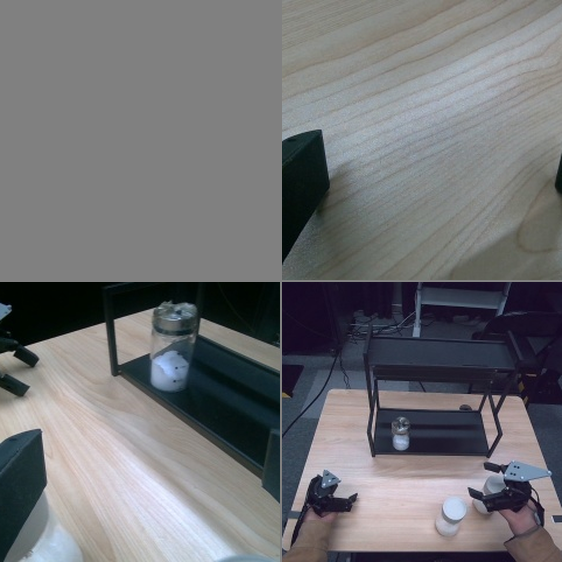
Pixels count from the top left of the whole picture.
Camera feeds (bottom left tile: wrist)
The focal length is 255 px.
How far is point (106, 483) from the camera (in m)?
0.307
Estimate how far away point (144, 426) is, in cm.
38.0
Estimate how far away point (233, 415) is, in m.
0.367
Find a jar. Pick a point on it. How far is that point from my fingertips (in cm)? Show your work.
Where the fingertips would meet: at (149, 436), depth ~ 11.2 cm
Jar: at (172, 346), depth ~ 37.5 cm
Forward = object depth - fingertip depth = 37.5 - 11.2 = 26.3 cm
Right of the fingertips ~ 5.4 cm
Down from the fingertips ~ -11.8 cm
Total distance = sqrt(forward**2 + right**2 + down**2) = sqrt(26.3**2 + 5.4**2 + (-11.8)**2) = 29.3 cm
